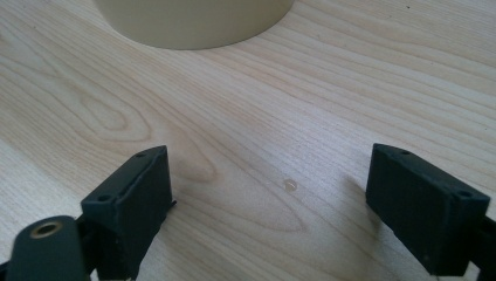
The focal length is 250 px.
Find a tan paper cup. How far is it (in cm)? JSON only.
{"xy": [185, 25], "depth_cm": 12.9}
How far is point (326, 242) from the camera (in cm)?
9.4
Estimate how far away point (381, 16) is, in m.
0.158
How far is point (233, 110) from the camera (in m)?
0.123
